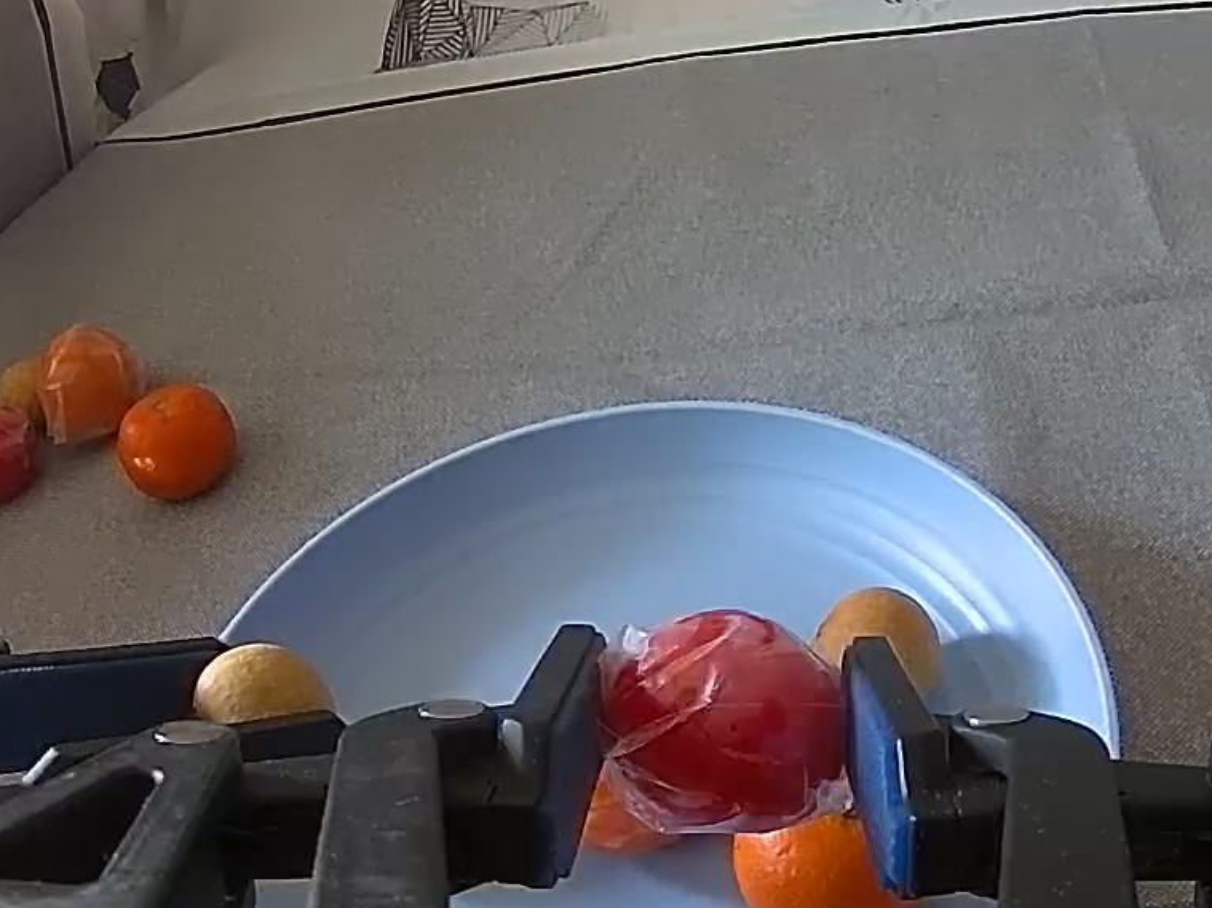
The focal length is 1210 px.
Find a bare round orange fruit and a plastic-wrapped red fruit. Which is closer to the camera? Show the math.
Bare round orange fruit: at (174, 442), depth ≈ 33.9 cm
Plastic-wrapped red fruit: at (724, 717), depth ≈ 12.6 cm
Compare the depths: 12.6 < 33.9
Closer to the camera: plastic-wrapped red fruit
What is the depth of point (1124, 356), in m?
0.324
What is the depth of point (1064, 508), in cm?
28.6
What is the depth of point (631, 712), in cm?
12.9
